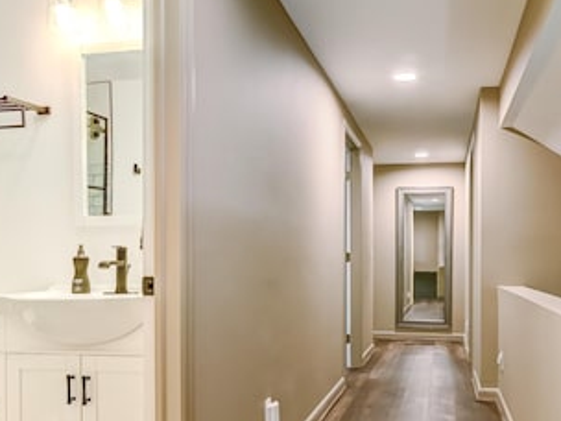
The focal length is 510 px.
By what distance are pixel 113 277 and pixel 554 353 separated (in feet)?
6.50

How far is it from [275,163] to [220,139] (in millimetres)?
658

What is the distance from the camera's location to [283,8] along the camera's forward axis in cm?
281

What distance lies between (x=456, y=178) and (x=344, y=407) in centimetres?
404

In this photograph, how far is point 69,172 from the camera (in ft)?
8.77

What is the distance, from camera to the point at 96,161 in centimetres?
268

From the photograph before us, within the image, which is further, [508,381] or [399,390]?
[399,390]

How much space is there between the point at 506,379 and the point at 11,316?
9.21ft

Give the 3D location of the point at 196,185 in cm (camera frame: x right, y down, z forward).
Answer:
(-27, -8, 182)

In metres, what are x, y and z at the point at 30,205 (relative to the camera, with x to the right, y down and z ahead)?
(-1.17, 0.00, 2.68)

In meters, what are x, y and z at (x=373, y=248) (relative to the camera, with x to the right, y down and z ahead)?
(1.28, 0.52, 6.77)

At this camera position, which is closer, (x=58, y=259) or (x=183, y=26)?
(x=183, y=26)

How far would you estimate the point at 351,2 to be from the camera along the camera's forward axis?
2.69 meters

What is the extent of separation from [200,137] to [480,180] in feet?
9.09

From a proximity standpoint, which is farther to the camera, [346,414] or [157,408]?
[346,414]

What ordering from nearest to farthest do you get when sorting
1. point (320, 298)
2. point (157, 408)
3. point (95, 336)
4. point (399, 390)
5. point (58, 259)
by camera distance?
point (157, 408) → point (95, 336) → point (58, 259) → point (320, 298) → point (399, 390)

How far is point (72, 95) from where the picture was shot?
2.73 metres

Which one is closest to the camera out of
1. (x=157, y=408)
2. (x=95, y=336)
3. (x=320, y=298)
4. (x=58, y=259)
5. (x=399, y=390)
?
(x=157, y=408)

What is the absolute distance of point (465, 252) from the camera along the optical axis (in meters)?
6.01

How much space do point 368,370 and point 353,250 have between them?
47.9 inches

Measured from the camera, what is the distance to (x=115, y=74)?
2.70m

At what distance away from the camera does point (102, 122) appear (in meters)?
2.71

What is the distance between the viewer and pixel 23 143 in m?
2.72
